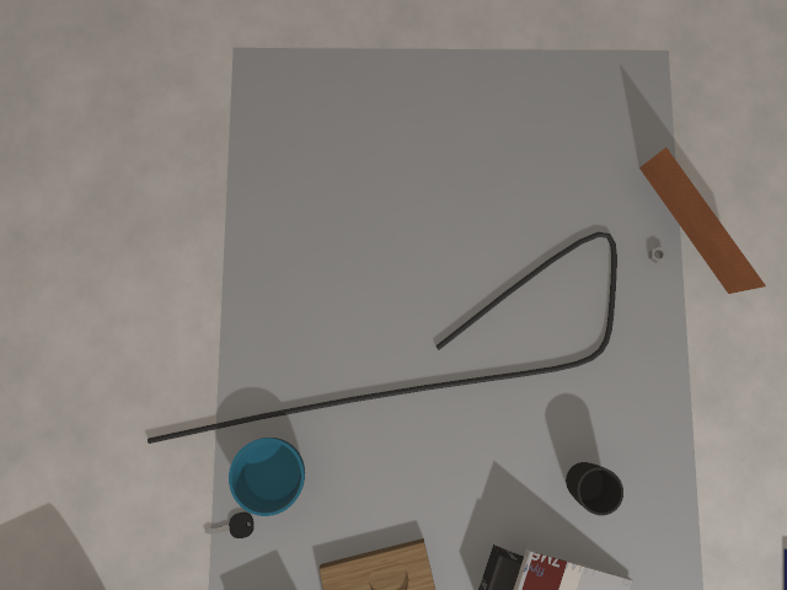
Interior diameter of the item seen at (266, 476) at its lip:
60 mm
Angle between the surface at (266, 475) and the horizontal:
0 deg
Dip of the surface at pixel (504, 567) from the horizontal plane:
1 deg
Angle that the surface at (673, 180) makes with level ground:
90 deg
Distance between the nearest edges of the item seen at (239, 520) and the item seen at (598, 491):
286 mm
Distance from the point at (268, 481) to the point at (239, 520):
43 mm
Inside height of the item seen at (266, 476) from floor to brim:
24 mm
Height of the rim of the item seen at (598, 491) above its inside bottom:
35 mm
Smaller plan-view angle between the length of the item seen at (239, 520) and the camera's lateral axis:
8 deg
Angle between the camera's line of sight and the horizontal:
83 deg
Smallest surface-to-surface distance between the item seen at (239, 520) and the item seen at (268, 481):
14 mm
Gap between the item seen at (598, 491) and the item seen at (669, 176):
207 mm
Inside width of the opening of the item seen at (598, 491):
35 mm
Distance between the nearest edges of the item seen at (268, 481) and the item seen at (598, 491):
234 mm
